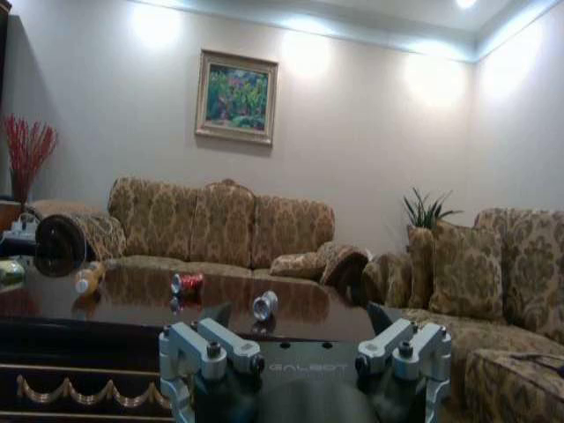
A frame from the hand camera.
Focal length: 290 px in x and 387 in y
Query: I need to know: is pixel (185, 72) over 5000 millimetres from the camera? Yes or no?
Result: No.
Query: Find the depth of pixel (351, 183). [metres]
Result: 3.053 metres.
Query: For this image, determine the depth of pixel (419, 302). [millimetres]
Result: 1643 millimetres.
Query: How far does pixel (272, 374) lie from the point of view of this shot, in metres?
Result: 0.124 metres.
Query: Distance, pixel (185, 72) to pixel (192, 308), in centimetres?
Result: 245.8 centimetres.
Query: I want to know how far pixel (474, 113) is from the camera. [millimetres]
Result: 3123 millimetres.
